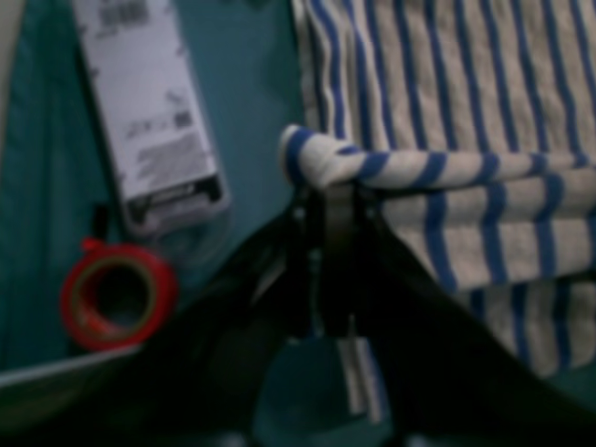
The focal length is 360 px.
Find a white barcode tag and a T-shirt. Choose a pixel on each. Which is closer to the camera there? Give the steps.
White barcode tag: pixel (151, 119), depth ~ 17.5 cm
T-shirt: pixel (528, 131), depth ~ 20.1 cm
Depths: 17.5 < 20.1
Answer: white barcode tag
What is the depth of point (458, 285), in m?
0.155
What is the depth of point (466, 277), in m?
0.156
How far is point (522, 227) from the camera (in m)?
0.162
